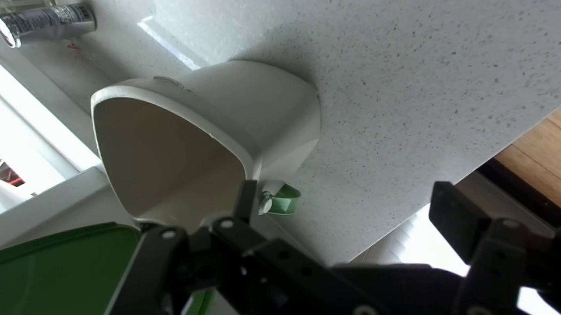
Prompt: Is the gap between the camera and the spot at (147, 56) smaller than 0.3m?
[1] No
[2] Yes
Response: [1] No

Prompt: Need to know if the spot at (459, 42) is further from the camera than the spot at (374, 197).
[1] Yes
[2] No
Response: [2] No

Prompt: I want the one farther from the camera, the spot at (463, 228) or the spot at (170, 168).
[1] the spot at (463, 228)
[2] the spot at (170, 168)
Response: [2] the spot at (170, 168)

